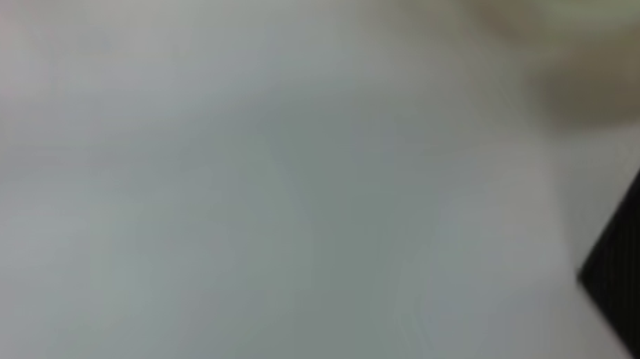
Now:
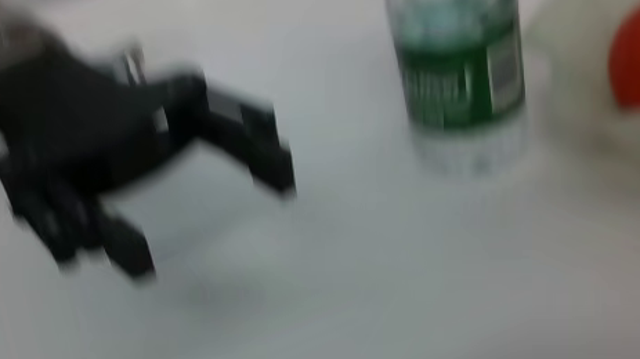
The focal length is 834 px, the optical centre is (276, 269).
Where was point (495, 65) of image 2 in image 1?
out of view
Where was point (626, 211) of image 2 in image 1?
[428, 60]
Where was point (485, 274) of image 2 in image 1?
[254, 124]
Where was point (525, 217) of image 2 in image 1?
[312, 52]
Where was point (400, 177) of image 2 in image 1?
out of view
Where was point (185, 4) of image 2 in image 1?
out of view
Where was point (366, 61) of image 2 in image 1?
out of view
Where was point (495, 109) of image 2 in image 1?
out of view
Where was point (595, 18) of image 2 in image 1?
out of view
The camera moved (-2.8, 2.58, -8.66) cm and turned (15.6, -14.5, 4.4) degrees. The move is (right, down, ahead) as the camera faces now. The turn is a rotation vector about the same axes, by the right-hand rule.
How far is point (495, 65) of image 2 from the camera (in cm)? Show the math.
Same point in image 1: out of view, so can't triangulate
Estimated depth ≈ 39.1 cm
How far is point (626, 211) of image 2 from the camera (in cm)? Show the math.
Same point in image 1: (428, 60)
Lens distortion: small
Without the rotation = (428, 60) rotated by (-15.6, 14.5, -4.4) degrees = (644, 265)
Parallax in y = 265 - 211 = 54 px
Pixels from centre = 265 - 269 = -4 px
Depth = (focal length × move down - pixels from centre × move ahead) / parallax = (834 × 2.58 - (-4) × (-8.66)) / 54 = (2151.72 - 34.64) / 54 = 2117.08 / 54 = 39.2 cm
